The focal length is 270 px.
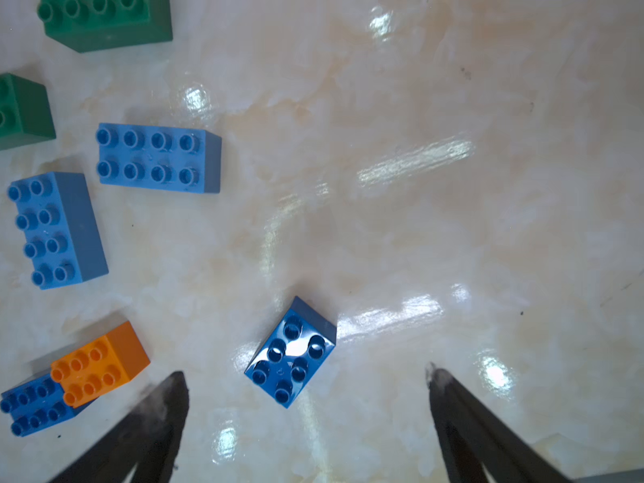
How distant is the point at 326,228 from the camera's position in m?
0.16

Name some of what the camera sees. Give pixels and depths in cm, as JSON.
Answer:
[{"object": "small dark blue brick", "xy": [291, 350], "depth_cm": 15.3}]

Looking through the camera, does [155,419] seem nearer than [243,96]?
Yes

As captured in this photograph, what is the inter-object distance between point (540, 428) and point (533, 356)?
1.65 inches

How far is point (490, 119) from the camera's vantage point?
14.6cm

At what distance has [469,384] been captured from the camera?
167 millimetres

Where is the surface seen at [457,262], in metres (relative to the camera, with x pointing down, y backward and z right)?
(0.011, -0.157, 0.075)

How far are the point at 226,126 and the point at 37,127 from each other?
0.12 meters

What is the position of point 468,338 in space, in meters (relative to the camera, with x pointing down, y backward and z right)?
(0.052, -0.163, 0.084)

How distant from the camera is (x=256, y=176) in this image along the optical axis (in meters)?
0.16

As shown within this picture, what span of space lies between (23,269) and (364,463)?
266 mm

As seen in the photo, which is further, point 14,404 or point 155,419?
point 14,404

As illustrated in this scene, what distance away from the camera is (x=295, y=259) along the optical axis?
164mm

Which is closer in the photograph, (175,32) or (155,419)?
(155,419)

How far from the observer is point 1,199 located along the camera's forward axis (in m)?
0.17

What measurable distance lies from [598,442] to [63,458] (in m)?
0.36

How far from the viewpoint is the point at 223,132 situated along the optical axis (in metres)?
0.16

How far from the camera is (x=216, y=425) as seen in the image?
0.607 feet
